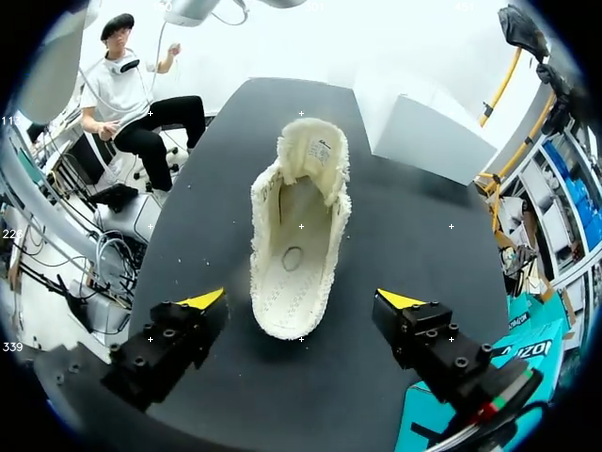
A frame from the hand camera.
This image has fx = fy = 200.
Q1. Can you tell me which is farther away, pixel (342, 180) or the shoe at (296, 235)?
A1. The shoe at (296, 235).

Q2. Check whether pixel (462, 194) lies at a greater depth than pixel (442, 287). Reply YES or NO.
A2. YES.

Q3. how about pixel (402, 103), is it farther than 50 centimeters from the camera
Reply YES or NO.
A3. NO.

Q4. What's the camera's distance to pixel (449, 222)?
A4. 30.0 centimeters.

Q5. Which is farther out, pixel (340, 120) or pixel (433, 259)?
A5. Pixel (340, 120).

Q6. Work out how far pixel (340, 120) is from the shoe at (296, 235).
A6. 32.9 centimeters.

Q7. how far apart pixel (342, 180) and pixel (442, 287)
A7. 23.6 centimeters.

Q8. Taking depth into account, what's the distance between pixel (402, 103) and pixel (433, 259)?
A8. 25.6 centimeters.

